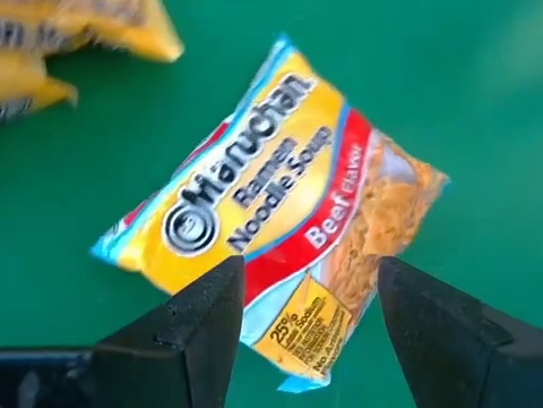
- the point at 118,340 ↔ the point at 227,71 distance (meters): 0.163
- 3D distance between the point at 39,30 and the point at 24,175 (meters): 0.061
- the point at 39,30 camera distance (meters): 0.142
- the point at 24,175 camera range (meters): 0.162
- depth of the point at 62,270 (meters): 0.164
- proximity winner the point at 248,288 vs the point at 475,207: point at 248,288
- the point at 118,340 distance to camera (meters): 0.060
